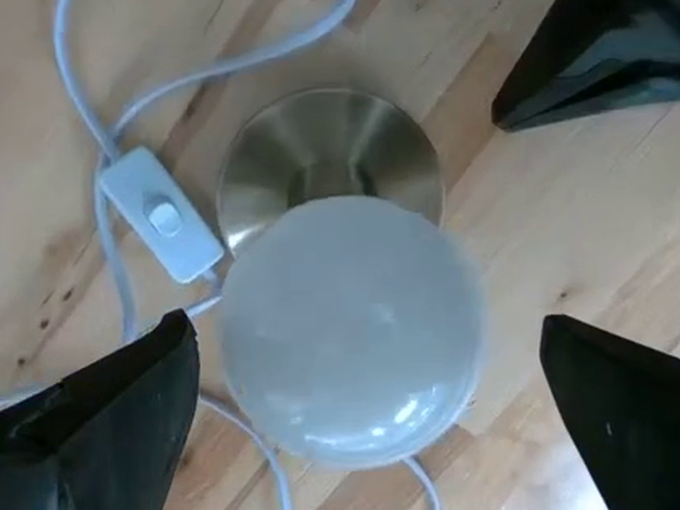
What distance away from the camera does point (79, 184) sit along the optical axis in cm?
23.7

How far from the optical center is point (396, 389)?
0.100 metres

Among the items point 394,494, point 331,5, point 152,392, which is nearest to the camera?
point 152,392

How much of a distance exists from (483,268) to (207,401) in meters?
0.159

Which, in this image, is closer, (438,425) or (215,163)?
(438,425)

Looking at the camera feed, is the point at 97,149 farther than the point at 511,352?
No

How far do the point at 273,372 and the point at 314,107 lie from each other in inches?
5.91

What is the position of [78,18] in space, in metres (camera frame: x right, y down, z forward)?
(-0.110, -0.099, 0.213)

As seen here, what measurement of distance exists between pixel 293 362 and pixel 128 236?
17.6cm

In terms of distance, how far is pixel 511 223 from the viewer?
25.1 centimetres

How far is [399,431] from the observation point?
4.03 inches

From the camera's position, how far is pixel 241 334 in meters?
0.103

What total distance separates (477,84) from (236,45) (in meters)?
0.105

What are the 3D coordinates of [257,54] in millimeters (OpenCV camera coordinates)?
(-35, -86, 221)

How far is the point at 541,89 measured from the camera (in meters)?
0.171

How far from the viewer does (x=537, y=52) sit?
177 millimetres

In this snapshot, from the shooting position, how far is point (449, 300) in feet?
0.338

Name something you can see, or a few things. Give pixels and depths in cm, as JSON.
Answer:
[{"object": "bulb", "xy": [349, 334], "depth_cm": 9.9}, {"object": "inline switch", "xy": [170, 220], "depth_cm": 22.1}]
